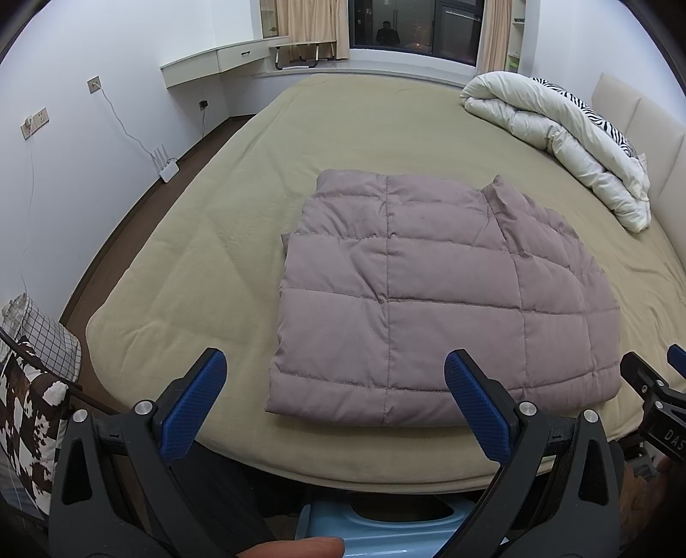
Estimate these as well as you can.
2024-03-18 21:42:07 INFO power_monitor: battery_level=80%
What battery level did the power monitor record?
The power monitor recorded a battery level of 80%.
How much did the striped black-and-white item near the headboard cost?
Can't tell from the photo
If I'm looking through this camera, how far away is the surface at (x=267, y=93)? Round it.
1.7m
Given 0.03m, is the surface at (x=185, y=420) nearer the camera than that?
No
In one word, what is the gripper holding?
Nothing
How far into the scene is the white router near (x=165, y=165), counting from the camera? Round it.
1.5m
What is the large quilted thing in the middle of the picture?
A folded mauve quilt
